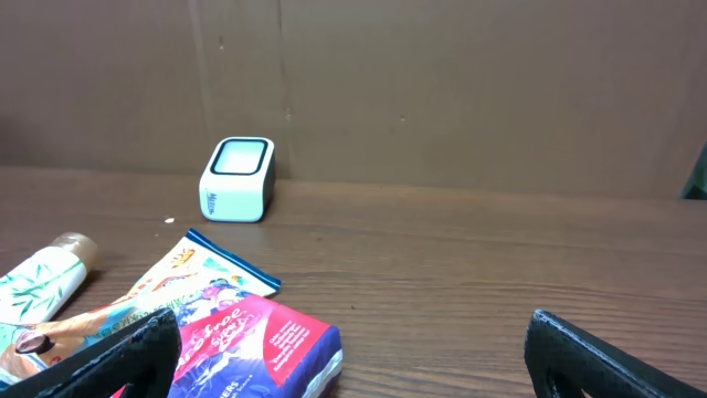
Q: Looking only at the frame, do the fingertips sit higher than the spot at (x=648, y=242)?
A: no
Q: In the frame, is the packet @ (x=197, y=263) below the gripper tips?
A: no
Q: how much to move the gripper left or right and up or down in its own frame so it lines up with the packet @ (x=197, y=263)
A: 15.4 cm left, 13.6 cm down
